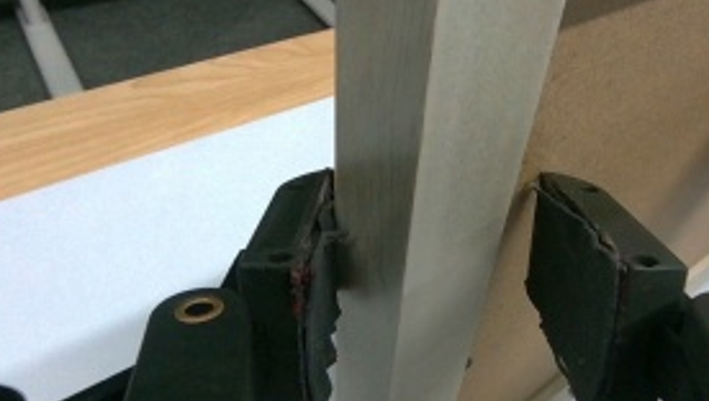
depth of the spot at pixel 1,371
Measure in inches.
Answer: 8.4in
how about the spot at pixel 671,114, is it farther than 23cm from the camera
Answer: no
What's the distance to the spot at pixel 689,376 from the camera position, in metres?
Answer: 0.064m
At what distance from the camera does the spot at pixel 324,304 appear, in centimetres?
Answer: 8.4cm
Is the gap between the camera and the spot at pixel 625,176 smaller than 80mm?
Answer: no
